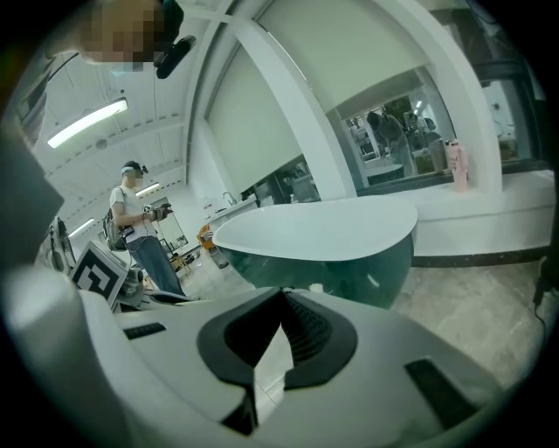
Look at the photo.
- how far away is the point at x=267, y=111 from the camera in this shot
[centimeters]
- Around 103.2 cm.
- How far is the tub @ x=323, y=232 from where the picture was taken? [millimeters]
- Around 927 mm.
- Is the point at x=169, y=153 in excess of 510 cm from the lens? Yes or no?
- no
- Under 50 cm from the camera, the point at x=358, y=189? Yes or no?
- no
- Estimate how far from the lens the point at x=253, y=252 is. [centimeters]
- Somewhere near 55.3 cm.
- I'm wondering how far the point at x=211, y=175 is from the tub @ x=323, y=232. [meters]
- Around 2.366 m.
